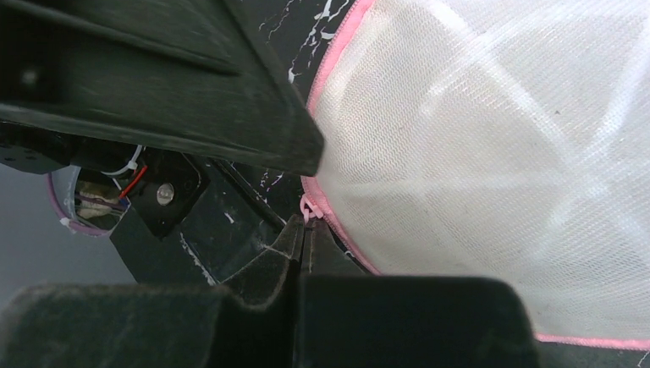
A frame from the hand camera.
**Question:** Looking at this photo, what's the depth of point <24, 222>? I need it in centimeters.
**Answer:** 41 cm from the camera.

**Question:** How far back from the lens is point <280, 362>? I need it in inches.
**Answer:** Approximately 2 in.

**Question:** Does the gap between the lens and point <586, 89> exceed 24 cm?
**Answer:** No

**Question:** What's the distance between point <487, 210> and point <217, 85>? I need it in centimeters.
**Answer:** About 8 cm.

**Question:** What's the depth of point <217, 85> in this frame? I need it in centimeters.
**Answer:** Maybe 10 cm.

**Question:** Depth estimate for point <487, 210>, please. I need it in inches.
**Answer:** Roughly 4 in.

